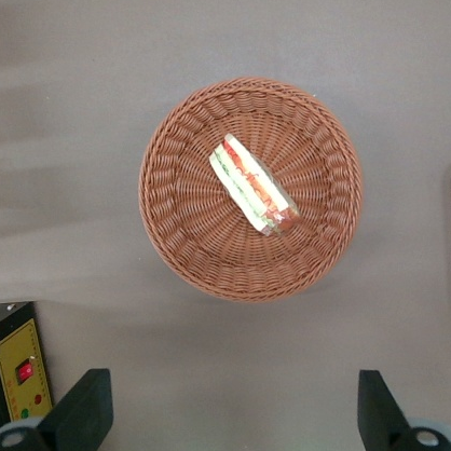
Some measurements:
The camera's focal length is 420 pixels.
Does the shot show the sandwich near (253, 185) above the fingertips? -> Yes.
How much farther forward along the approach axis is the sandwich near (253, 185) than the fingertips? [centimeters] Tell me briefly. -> About 35cm, forward only.
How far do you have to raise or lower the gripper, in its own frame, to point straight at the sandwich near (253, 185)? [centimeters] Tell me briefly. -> Target offset 6cm up.
